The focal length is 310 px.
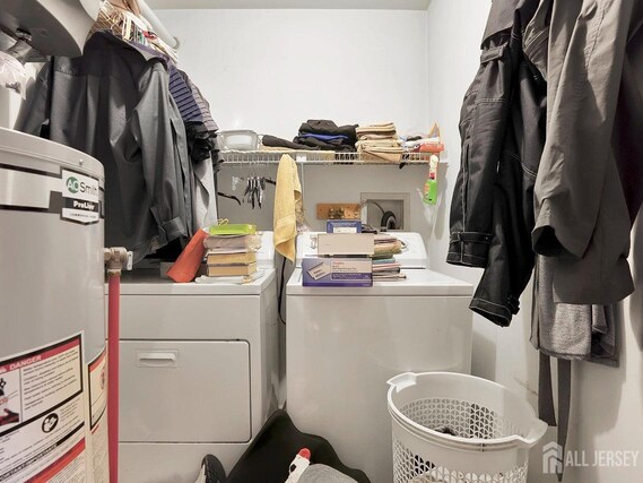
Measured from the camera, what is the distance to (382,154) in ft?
5.84

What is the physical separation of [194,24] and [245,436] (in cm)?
249

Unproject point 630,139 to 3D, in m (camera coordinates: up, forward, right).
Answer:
(0.20, 0.62, 0.61)

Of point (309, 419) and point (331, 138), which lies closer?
point (309, 419)

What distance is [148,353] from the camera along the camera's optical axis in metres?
1.10

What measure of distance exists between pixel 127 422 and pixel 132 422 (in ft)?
0.07

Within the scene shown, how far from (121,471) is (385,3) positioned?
2.83 meters

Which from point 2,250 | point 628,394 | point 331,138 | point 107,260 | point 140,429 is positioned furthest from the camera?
point 331,138

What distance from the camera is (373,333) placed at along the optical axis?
113 centimetres

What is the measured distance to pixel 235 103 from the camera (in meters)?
2.16

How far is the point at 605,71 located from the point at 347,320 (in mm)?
917

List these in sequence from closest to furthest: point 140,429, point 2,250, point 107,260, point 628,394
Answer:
point 2,250 < point 107,260 < point 628,394 < point 140,429

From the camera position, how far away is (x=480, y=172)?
84cm

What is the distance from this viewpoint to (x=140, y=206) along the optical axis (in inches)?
48.2

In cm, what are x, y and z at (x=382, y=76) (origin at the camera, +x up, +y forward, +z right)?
(114, 217, 42)

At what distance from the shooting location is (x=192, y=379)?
1.10m

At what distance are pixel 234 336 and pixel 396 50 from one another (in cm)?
212

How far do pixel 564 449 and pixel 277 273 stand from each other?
145 cm

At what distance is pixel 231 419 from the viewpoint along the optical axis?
43.6 inches

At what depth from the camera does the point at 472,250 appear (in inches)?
34.0

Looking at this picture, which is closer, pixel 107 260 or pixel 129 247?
pixel 107 260

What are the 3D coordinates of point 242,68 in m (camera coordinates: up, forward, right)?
(1.19, 2.16, -0.54)

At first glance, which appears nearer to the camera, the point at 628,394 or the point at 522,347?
the point at 628,394
